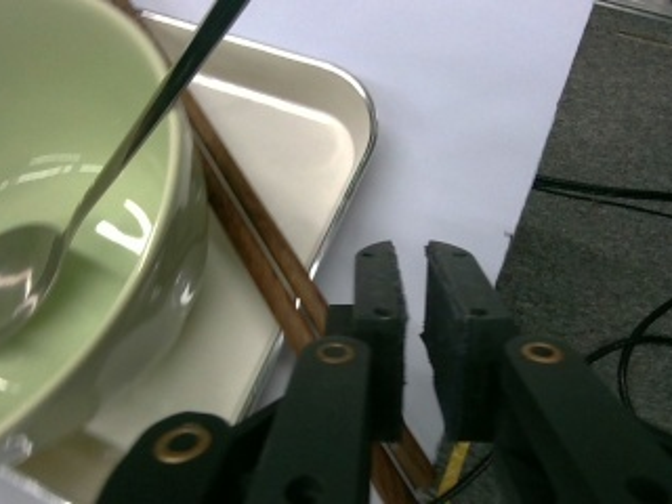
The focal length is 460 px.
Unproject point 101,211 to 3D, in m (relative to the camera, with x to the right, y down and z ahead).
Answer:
(-0.077, -0.014, 0.156)

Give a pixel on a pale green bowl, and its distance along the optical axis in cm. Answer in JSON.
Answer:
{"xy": [34, 127], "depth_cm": 14.6}

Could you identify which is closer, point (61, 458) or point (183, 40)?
point (61, 458)

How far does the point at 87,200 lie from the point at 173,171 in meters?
0.040

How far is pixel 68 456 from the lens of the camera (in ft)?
0.430

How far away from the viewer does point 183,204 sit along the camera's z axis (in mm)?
93

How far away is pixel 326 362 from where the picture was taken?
0.223 feet

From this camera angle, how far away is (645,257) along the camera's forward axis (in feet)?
2.456

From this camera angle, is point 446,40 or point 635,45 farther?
point 635,45

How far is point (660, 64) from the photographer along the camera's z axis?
0.880 metres

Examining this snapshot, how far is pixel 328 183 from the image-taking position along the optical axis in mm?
160

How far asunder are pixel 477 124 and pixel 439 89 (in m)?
0.021

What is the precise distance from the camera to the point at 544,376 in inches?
2.42

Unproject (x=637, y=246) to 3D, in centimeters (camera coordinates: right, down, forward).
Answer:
(52.9, -0.9, 75.7)

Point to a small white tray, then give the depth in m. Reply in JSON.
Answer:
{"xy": [286, 116], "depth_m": 0.174}

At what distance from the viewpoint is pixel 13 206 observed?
15.6 cm

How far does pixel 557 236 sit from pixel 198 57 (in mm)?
812

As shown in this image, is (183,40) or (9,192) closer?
(9,192)

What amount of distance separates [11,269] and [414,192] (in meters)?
0.125
